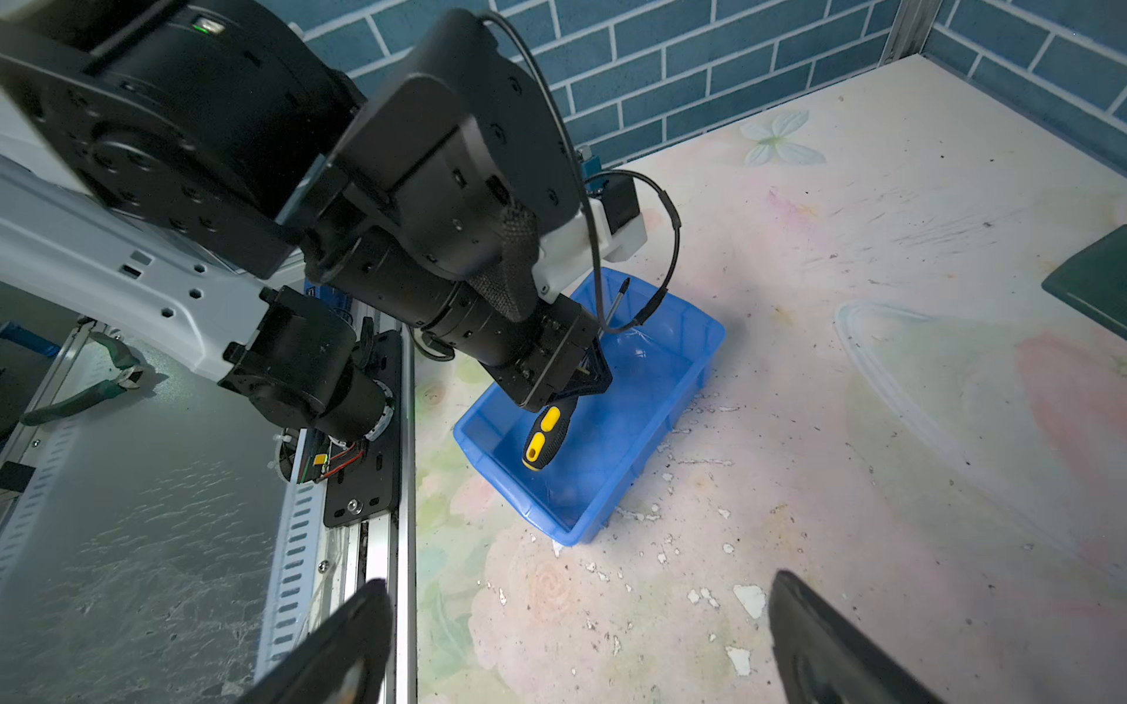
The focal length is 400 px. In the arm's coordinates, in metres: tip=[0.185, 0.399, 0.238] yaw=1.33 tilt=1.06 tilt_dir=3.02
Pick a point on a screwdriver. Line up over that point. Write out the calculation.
Screwdriver: pixel (549, 429)
Where the gripper would land: (633, 623)
Error right in the picture ≈ -0.044 m
Error up in the picture ≈ 0.111 m
Picture right, in the arm's axes = (cos(yaw), sin(yaw)) = (cos(1.33), sin(1.33)) = (0.238, 0.971)
Picture up, in the arm's axes = (-sin(yaw), cos(yaw)) = (-0.971, 0.238)
Move = error right · picture right + error up · picture up = -0.044 · (0.238, 0.971) + 0.111 · (-0.971, 0.238) = (-0.118, -0.016) m
Target = tip + move = (0.185, 0.399) + (-0.118, -0.016) = (0.067, 0.383) m
Length of the move = √((-0.118)² + (-0.016)²) = 0.119 m
Lined up already (within 0.02 m)? 0.119 ≥ 0.02, so no
